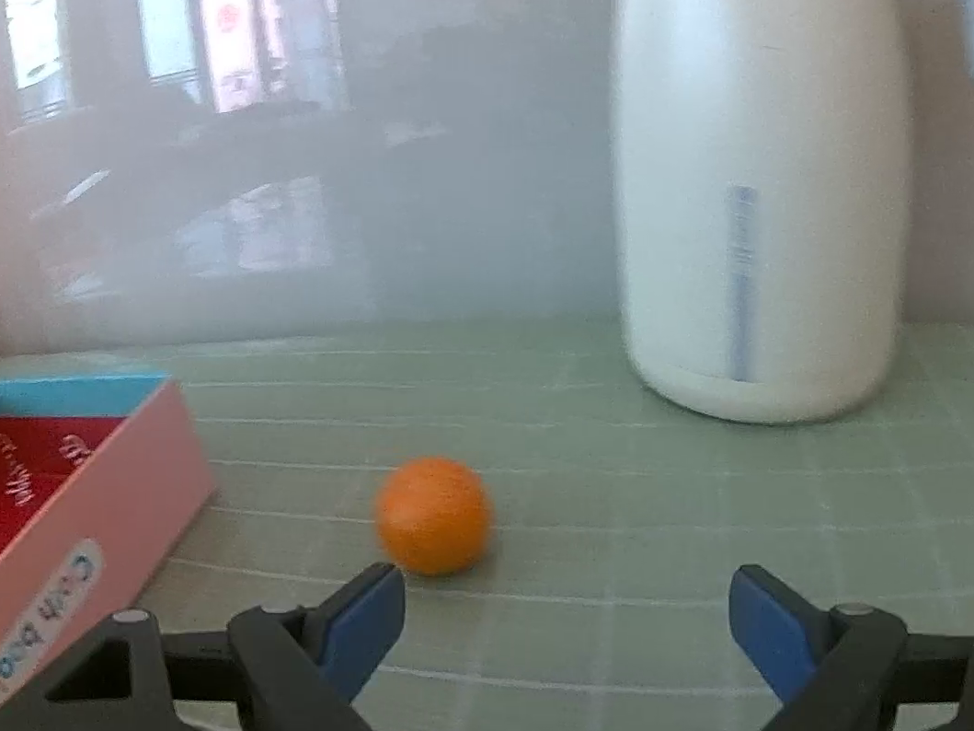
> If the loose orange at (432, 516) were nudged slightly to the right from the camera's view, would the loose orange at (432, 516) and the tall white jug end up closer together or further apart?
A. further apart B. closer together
B
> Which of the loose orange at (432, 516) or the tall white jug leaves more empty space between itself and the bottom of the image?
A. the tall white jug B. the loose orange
A
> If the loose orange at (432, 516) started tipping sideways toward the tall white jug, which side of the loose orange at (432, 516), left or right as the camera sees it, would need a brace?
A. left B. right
B
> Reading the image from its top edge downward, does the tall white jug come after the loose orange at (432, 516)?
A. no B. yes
A
